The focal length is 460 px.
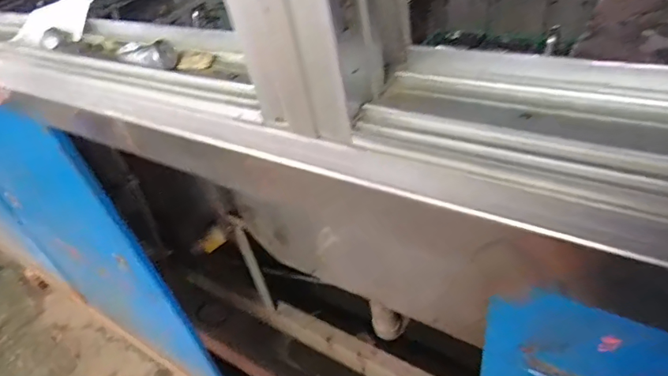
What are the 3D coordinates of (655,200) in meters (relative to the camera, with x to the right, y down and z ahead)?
(0.149, 0.006, 0.226)

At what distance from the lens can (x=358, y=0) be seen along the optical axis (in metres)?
0.287

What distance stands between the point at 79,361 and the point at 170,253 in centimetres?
64.4

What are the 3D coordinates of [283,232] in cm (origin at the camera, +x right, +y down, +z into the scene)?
(-12.7, 11.1, 113.1)

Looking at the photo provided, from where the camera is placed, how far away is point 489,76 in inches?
12.14

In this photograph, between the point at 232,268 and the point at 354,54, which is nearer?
the point at 354,54

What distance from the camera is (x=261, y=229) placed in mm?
1166

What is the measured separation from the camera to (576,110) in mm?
279

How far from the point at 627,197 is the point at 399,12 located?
0.614 ft

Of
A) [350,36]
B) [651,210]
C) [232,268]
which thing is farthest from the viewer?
[232,268]

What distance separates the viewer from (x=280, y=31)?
0.919 ft

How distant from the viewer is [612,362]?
0.300 m

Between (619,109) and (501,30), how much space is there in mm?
1585

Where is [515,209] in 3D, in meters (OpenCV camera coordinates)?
(0.102, 0.013, 0.269)

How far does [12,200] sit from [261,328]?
857mm

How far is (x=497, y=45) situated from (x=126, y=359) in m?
1.677

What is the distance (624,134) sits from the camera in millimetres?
261

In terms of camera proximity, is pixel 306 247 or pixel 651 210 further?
pixel 306 247

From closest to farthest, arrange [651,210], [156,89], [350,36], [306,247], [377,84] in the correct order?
[651,210], [350,36], [377,84], [156,89], [306,247]

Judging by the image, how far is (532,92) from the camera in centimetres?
29.1

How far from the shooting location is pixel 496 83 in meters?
0.303

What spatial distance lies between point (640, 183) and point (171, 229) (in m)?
1.408
